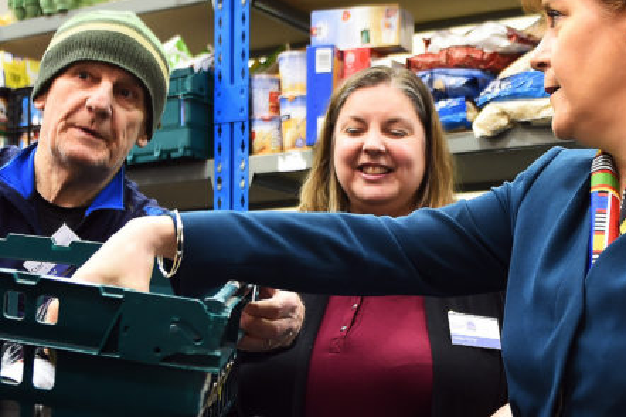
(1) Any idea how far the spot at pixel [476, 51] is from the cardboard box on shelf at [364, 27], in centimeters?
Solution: 31
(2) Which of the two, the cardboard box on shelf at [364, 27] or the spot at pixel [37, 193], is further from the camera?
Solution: cardboard box on shelf at [364, 27]
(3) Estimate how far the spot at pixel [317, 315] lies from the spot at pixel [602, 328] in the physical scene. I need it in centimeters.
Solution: 87
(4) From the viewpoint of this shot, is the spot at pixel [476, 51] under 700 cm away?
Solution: yes
